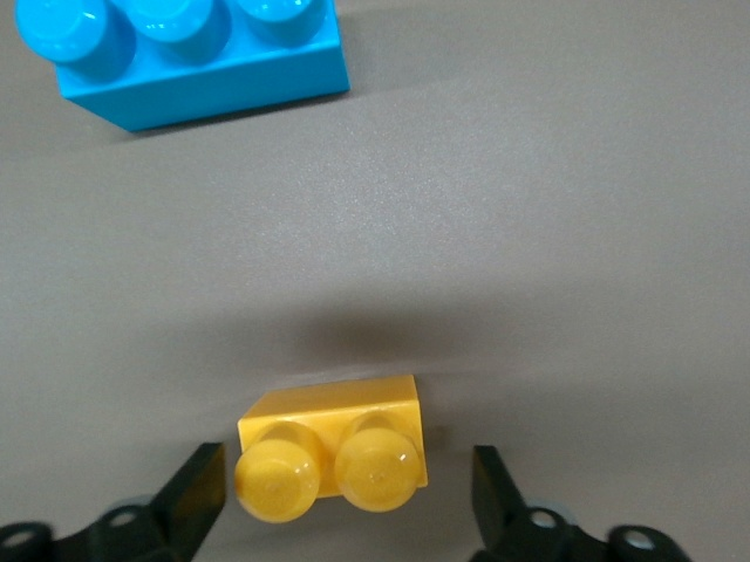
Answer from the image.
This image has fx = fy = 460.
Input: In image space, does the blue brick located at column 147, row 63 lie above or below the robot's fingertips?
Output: In the photo, the blue brick located at column 147, row 63 is above the robot's fingertips.
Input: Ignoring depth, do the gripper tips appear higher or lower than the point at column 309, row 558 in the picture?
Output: In the picture, the gripper tips appear higher than the point at column 309, row 558.
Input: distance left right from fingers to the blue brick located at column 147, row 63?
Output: My estimate is 64mm to the left.
